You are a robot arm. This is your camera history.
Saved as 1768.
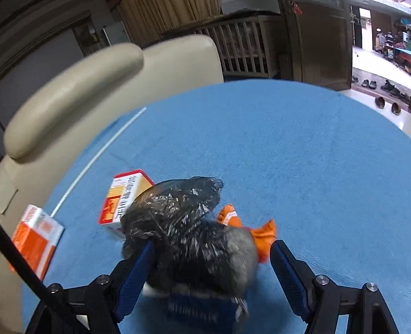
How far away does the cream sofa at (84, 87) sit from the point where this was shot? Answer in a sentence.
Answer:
It's roughly 400 millimetres from the lens.
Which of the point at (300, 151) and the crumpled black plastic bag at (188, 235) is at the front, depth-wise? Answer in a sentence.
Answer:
The crumpled black plastic bag at (188, 235) is closer to the camera.
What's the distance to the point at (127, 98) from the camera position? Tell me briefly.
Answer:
Somewhere near 537 millimetres.
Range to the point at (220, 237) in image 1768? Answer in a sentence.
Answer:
The point at (220, 237) in image 1768 sits about 118 millimetres away.
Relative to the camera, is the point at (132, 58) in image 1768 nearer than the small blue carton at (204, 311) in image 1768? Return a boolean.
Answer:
false
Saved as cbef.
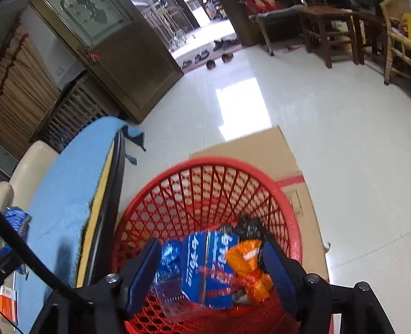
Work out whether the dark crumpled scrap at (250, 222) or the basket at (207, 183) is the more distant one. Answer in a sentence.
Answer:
That's the basket.
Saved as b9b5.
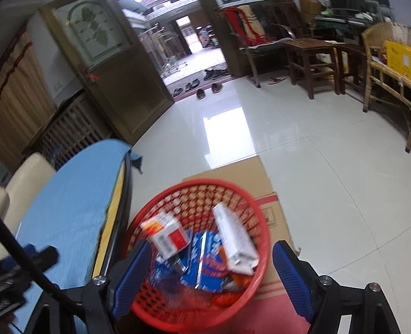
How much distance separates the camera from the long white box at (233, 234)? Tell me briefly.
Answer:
About 243 millimetres.
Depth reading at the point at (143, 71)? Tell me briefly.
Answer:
2018 millimetres from the camera.
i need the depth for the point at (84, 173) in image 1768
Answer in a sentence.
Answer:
It's roughly 394 millimetres from the lens.
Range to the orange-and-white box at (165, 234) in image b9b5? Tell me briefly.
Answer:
Around 256 millimetres.
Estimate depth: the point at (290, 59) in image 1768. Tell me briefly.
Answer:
Approximately 1343 millimetres.
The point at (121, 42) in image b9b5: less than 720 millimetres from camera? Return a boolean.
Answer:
false
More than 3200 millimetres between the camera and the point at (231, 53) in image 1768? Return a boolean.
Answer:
false
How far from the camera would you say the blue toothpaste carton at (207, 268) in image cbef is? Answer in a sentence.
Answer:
The depth is 191 millimetres.
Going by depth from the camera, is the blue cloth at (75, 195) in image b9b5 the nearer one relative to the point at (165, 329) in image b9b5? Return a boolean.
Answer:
false
